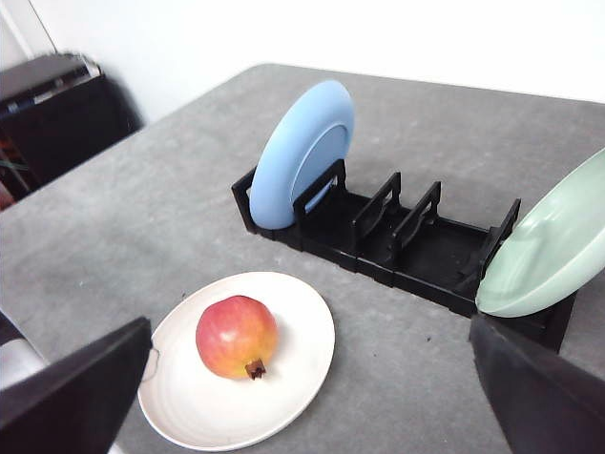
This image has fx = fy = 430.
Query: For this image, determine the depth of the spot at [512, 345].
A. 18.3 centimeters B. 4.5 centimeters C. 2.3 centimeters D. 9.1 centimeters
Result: D
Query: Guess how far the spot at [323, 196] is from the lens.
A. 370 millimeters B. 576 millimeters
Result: B
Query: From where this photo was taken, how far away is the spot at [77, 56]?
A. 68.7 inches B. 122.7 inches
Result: A
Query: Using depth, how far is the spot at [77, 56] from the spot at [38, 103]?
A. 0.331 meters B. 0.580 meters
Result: A
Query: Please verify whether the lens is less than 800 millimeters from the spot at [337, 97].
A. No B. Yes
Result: B
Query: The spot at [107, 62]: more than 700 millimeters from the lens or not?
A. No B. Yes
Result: B
